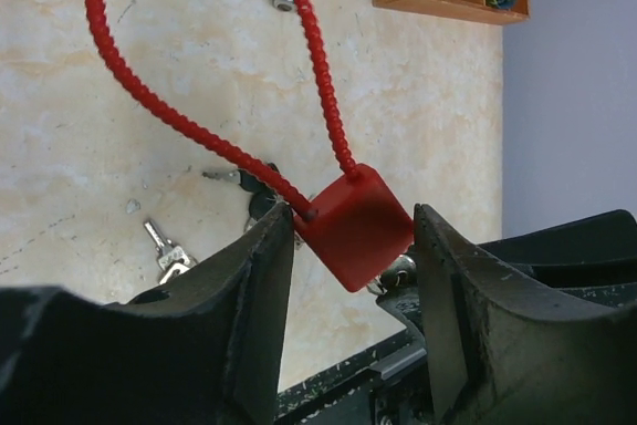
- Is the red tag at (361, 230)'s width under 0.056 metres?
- Yes.
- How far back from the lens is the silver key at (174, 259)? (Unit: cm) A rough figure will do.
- 28 centimetres.
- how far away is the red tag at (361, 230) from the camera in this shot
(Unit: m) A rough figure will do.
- 0.14 metres.
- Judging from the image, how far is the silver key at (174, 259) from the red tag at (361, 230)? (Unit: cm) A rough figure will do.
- 19 centimetres.
